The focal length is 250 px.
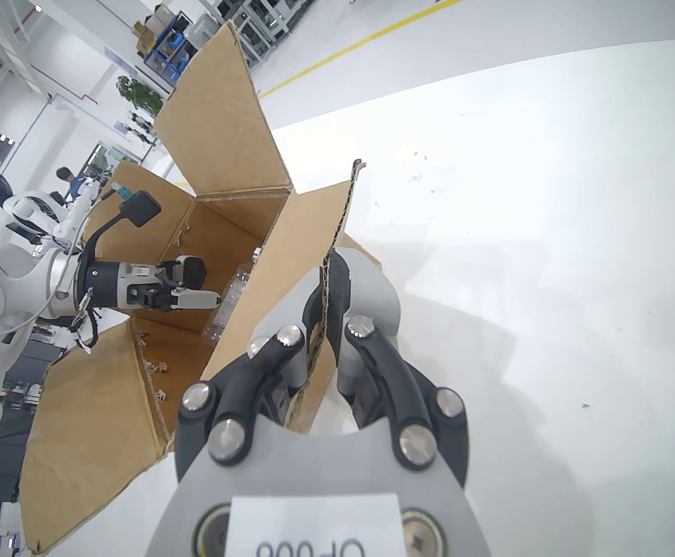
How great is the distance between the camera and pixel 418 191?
335mm

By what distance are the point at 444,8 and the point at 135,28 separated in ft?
17.687

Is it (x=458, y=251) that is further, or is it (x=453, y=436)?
(x=458, y=251)

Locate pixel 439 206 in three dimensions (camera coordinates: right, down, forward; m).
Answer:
(0.139, -0.081, 0.306)

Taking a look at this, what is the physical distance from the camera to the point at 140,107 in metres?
5.204

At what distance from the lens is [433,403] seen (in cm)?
6.7

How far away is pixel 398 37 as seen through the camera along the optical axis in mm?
1762

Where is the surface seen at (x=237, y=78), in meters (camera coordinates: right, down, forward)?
(-0.068, -0.150, 0.189)

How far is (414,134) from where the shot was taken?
381 mm

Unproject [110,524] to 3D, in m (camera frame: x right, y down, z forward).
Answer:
(-0.452, 0.533, 0.481)

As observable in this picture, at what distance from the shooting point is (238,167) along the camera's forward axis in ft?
0.868

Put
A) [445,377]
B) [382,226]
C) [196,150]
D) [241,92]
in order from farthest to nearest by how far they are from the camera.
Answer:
[382,226]
[196,150]
[445,377]
[241,92]

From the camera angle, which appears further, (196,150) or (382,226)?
(382,226)

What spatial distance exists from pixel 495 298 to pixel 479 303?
1.5cm

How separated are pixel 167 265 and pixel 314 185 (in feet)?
0.979

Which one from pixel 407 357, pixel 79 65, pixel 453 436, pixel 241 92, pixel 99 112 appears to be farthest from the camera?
pixel 99 112

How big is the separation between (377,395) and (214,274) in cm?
41.8

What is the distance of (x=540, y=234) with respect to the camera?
0.733ft

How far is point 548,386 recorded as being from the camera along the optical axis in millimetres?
181

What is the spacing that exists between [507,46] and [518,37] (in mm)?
66

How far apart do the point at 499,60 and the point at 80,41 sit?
24.156 feet

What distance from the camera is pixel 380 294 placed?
0.289 feet

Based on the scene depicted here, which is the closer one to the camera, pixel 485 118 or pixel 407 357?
pixel 407 357
